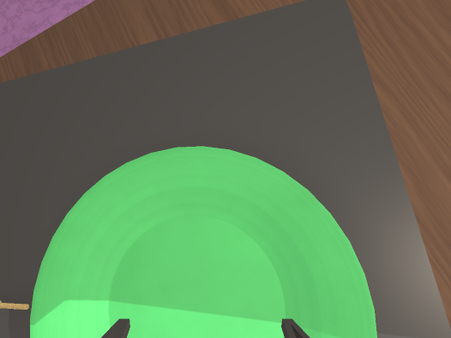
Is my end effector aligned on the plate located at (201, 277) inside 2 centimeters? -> no
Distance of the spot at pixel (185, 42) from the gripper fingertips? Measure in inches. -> Close to 8.6 inches.
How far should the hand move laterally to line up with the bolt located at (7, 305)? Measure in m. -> It comes to 0.158 meters to the left.
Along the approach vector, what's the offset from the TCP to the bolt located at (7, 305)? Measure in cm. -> Estimated 8.8 centimeters.
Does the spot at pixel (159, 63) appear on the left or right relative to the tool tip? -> Left for the spot at pixel (159, 63).
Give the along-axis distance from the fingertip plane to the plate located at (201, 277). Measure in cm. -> 7.4 centimeters.
